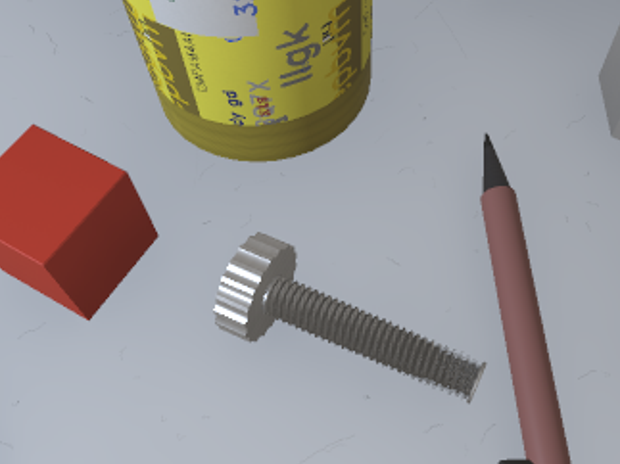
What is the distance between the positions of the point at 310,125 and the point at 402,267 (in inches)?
1.76

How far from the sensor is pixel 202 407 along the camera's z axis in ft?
0.521

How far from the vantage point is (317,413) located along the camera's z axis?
0.512 ft

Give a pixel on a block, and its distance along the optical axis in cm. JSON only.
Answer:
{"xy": [58, 219], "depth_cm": 15.5}

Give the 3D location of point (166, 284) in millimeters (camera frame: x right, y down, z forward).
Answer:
(-36, 13, 176)

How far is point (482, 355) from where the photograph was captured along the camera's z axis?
0.161 meters

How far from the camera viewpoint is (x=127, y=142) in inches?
7.92

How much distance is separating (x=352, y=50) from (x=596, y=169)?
0.072 m

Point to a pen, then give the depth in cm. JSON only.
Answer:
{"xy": [523, 323], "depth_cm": 15.5}

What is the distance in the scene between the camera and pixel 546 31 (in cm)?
21.4

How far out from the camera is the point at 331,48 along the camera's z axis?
17.0 centimetres

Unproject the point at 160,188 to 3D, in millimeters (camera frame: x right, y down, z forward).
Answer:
(-40, -11, 192)

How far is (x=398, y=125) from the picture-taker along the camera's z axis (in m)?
0.199

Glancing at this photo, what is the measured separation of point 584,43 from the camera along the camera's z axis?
0.211m

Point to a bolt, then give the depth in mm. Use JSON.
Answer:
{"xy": [269, 294], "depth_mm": 155}
